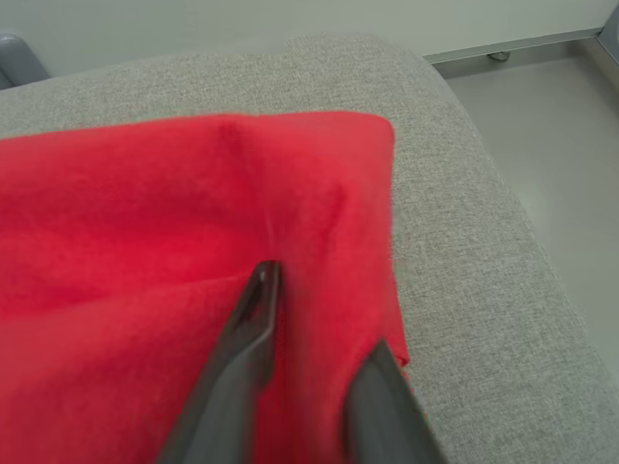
Prompt: what depth is pixel <166, 10> at
Tell me briefly.
Response: Estimated at 0.486 meters.

Prompt: Estimate the camera's range to pixel <577, 51>. Tell me briefly.
Response: Around 0.778 meters.

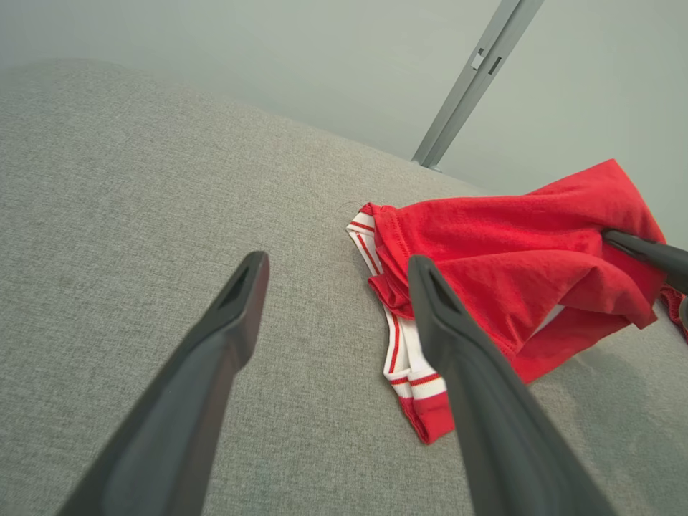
Prompt: what depth is the garment located at <499, 244> at
Tell me briefly.
Response: Estimated at 0.251 meters.

Prompt: Estimate the camera's range to pixel <532, 357>. Tell me briefly.
Response: Around 0.259 meters.

